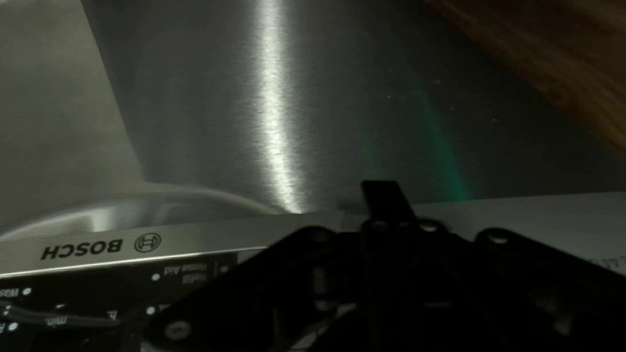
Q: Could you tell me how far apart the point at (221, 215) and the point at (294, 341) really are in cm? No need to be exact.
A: 12cm
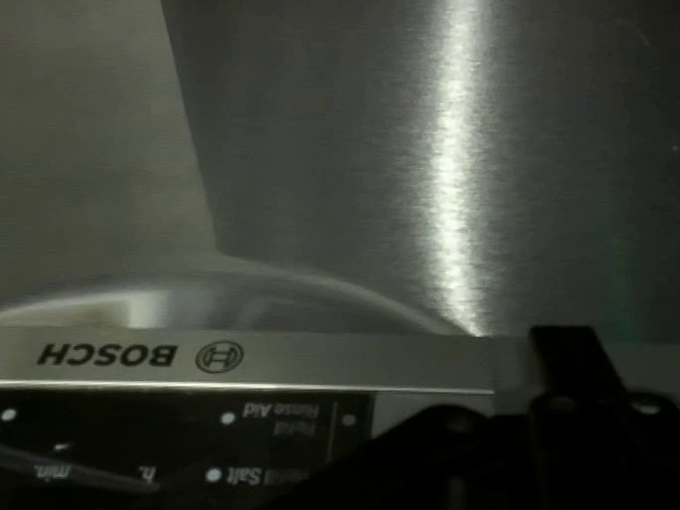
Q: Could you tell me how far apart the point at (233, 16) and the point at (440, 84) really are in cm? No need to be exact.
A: 17cm
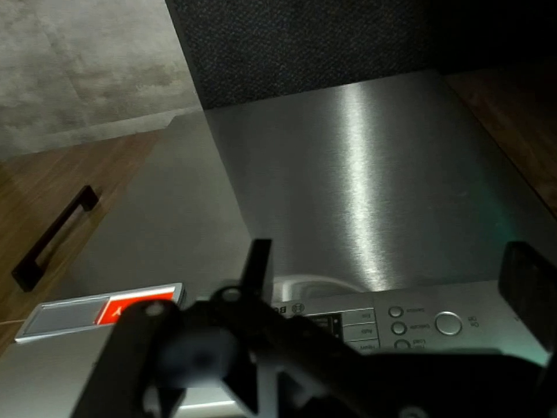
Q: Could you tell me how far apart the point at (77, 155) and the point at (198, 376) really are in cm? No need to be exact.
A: 100cm
